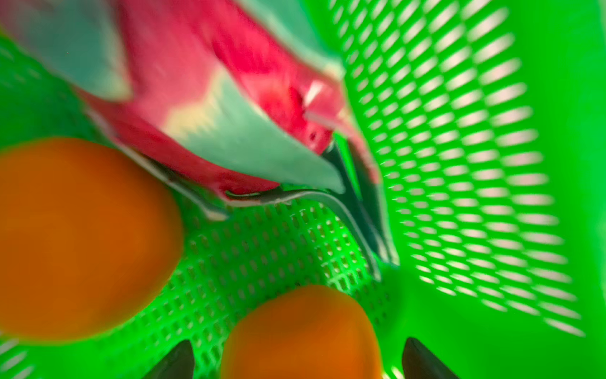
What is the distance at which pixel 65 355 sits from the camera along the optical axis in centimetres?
11.6

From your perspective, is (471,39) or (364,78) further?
(364,78)

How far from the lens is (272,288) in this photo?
145 millimetres

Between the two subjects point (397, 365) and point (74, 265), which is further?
point (397, 365)

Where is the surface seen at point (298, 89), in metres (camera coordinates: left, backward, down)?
(0.002, -0.077, -0.028)

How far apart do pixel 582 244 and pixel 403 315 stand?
0.108 metres

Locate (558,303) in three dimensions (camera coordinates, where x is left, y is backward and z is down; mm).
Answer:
(-93, -87, 38)

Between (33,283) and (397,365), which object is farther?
(397,365)

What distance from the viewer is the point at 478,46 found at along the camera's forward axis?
8.4 centimetres

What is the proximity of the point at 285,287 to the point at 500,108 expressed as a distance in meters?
0.129

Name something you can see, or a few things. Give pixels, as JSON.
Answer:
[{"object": "orange", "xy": [302, 348]}]

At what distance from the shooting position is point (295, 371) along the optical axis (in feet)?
0.304

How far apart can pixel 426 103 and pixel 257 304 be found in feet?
0.438

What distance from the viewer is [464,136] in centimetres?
9.7

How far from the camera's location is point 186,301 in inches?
5.30

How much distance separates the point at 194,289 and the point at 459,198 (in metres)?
0.145

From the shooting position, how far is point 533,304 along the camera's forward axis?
0.095 metres

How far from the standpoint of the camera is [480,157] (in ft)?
0.310
